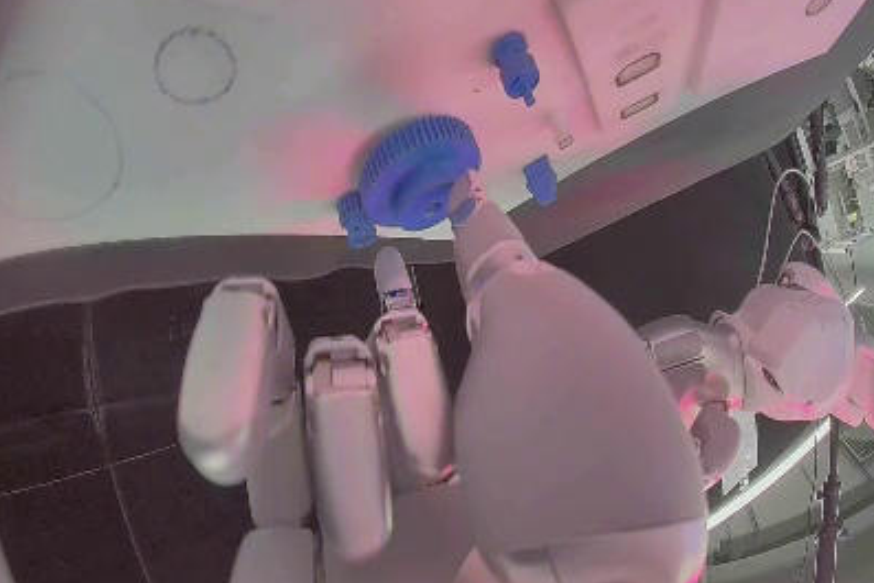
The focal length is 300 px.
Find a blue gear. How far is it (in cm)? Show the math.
Location: (408, 179)
Edge pixels: (381, 224), (454, 117)
Size in the image = sqrt((454 - 381)^2 + (224 - 117)^2) = 130 px
Actual size ≈ 5.5 cm
Depth = focal length * actual size / size in the image = 300 * 5.5 / 130 = 12.7 cm
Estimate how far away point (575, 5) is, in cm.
7.7
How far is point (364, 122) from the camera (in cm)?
10.6
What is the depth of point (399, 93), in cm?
10.0
